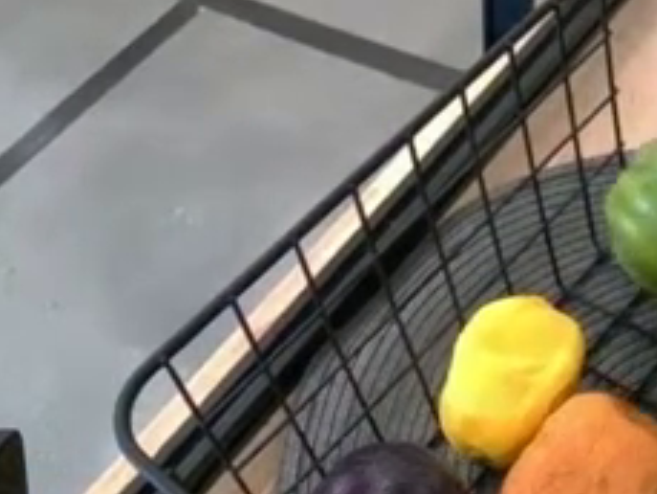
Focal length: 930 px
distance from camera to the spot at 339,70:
6.2 feet
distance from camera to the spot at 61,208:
5.7 feet
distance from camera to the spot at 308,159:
5.7 feet
